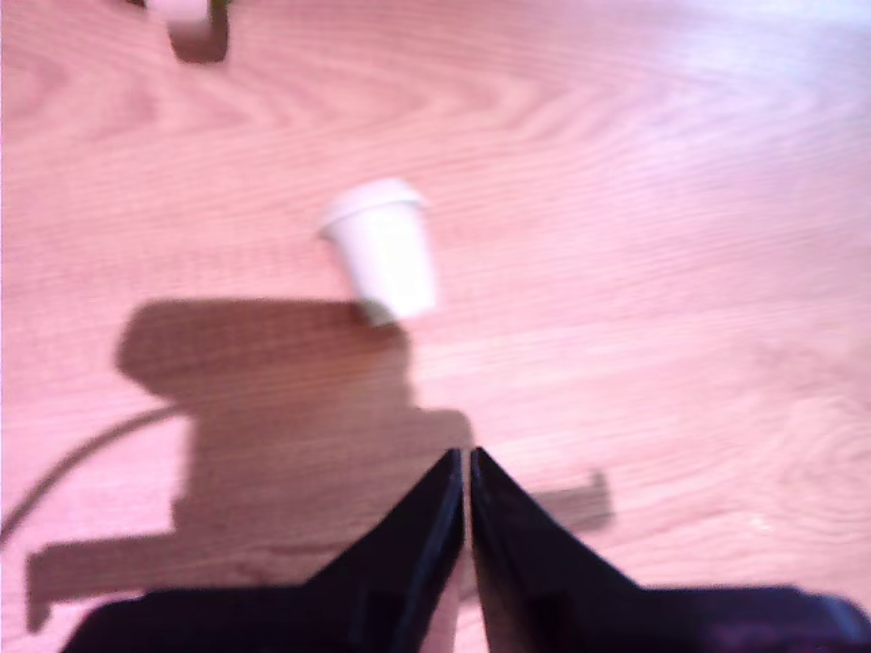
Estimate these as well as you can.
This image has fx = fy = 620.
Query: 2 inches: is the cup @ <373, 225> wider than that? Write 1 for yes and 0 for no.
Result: 0
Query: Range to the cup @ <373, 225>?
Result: The cup @ <373, 225> sits about 20.2 centimeters away.
